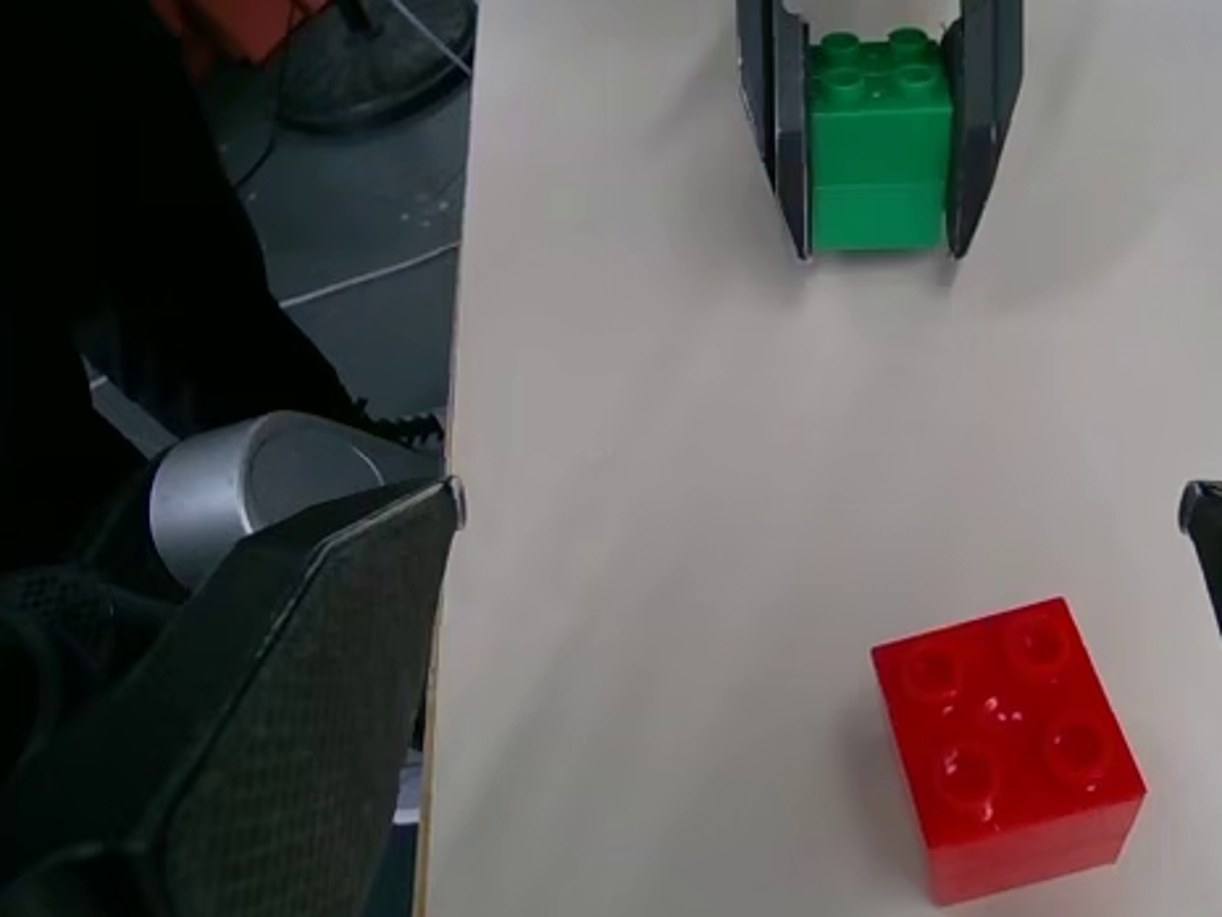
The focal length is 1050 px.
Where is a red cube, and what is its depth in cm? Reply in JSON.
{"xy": [1010, 744], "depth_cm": 14.1}
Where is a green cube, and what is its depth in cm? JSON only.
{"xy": [879, 140], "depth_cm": 22.2}
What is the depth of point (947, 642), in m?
0.151
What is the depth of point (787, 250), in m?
0.253
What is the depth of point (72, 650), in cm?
29.4
